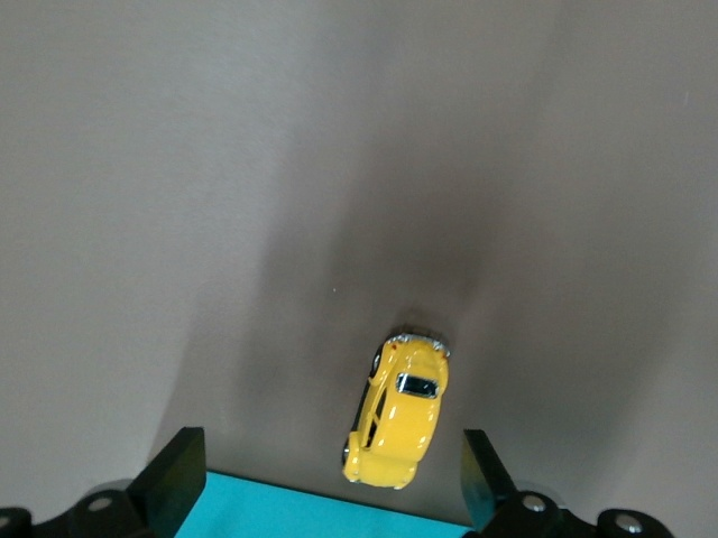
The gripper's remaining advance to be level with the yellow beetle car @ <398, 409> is 9.0 cm.
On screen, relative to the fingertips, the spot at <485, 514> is lower.
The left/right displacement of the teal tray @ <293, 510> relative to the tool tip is 3.5 cm to the left.
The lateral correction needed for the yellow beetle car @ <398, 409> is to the right.
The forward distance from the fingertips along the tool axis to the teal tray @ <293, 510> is 10.8 cm.
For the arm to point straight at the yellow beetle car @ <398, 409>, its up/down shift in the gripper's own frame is 2.6 cm down.
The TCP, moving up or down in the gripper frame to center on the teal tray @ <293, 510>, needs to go 10.1 cm down.
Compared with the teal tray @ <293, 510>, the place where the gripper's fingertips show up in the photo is higher.
